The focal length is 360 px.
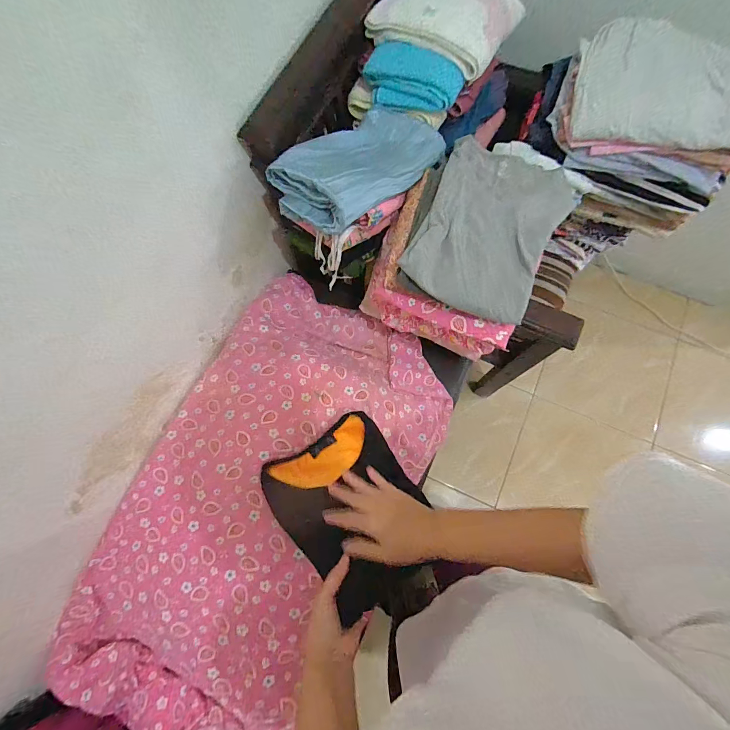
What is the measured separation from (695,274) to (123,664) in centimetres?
215.6

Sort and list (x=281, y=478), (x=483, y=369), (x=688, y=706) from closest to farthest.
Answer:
(x=688, y=706) → (x=281, y=478) → (x=483, y=369)

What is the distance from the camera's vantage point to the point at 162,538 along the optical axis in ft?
2.084

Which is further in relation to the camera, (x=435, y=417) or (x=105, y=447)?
(x=435, y=417)

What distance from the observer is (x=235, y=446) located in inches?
26.01

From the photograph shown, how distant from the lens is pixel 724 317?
1456 millimetres

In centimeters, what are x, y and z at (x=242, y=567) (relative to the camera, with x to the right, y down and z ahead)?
(-20.6, 34.0, 60.6)

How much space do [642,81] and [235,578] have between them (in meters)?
1.042

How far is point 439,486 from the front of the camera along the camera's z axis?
114.3 centimetres

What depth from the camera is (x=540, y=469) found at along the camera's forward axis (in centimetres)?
116.4

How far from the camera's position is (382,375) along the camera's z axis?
2.612ft

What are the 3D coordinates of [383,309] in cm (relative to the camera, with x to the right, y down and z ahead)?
(3.6, -10.6, 69.2)

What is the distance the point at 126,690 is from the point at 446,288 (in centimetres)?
86.1

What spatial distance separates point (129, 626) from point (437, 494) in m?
0.794

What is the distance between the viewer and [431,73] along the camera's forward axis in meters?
0.645

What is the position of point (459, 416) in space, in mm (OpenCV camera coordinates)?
(332, 182, 1262)

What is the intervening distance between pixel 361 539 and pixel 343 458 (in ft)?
0.557

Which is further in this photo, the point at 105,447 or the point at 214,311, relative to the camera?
the point at 214,311

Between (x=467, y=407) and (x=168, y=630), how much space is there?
39.17 inches

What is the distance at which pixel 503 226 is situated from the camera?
1.898ft

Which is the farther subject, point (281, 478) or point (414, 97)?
point (414, 97)

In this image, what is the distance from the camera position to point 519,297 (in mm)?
532

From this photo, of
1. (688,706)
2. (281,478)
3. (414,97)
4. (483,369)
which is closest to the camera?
(688,706)
